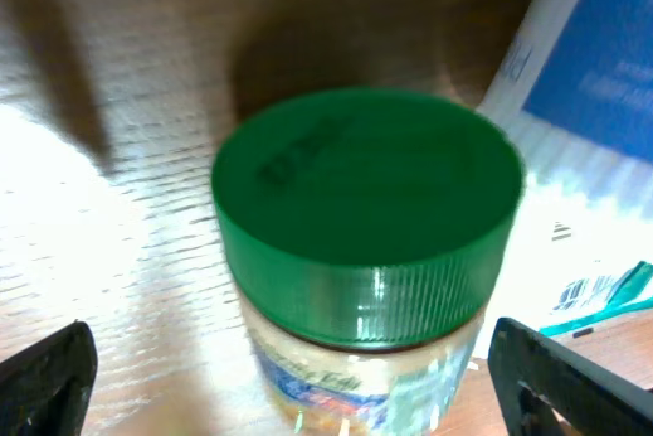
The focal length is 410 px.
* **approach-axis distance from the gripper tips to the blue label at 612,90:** 2cm
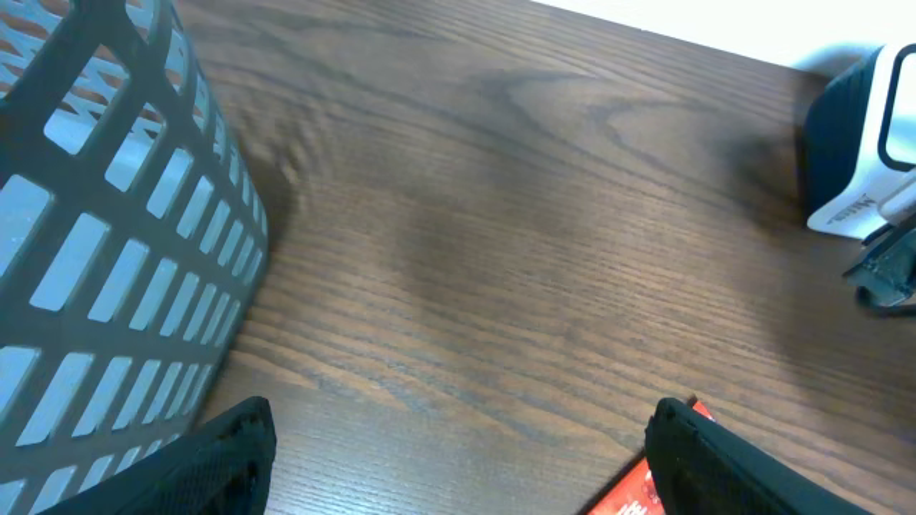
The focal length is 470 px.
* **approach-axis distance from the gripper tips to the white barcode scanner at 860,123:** 25cm
